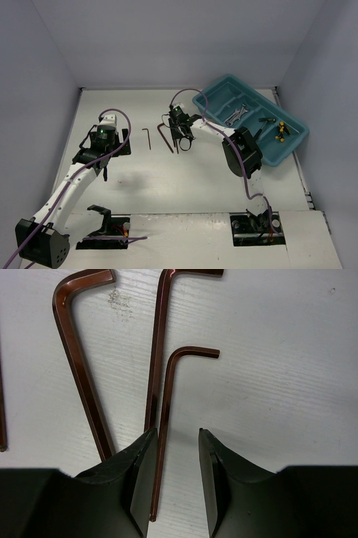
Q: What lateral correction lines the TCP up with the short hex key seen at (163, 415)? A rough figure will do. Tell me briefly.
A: Something like 11 mm left.
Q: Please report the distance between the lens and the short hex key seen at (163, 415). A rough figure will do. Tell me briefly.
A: Depth: 164 mm.
